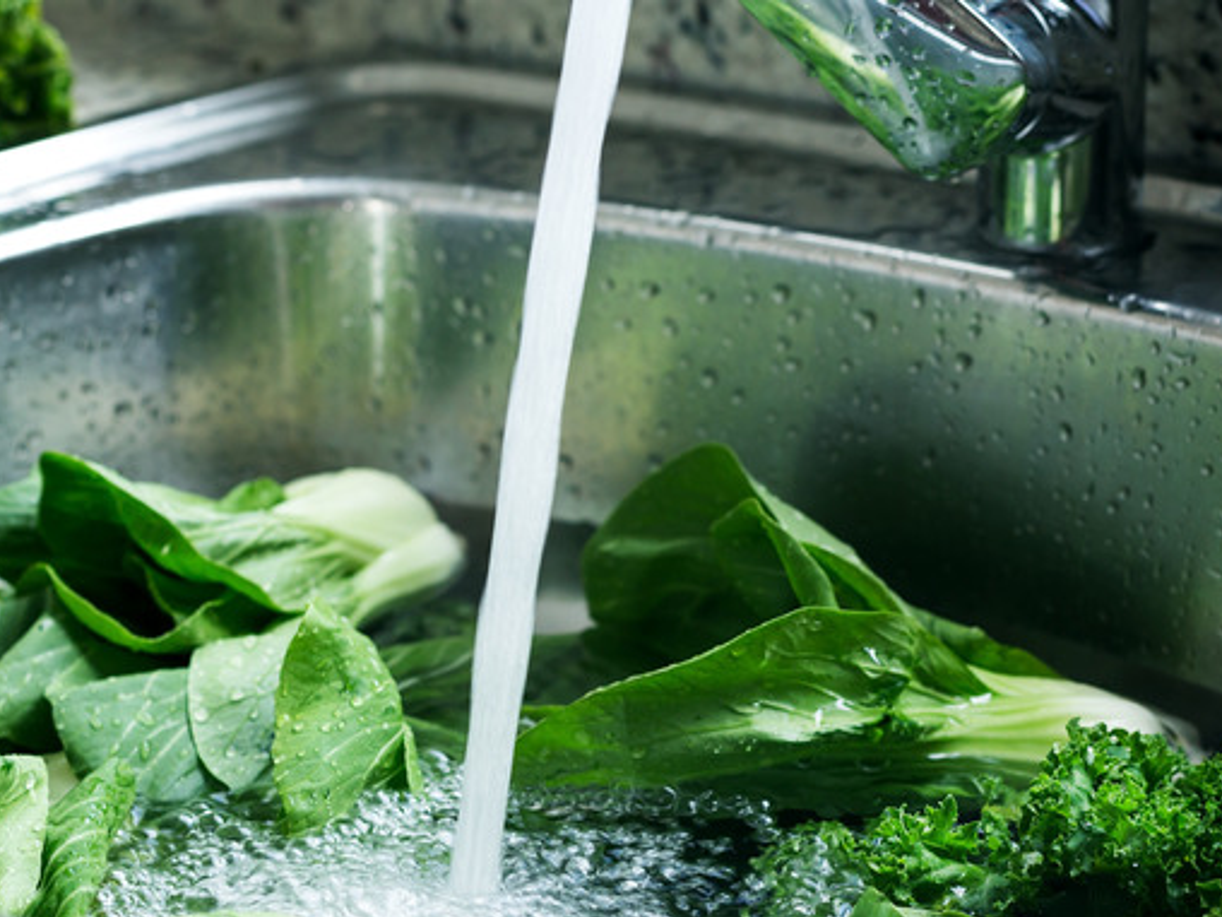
Q: What depth does the camera see the green leafy vegetable near column 787, row 665 at? In millimetres, please. Number only.
A: 753
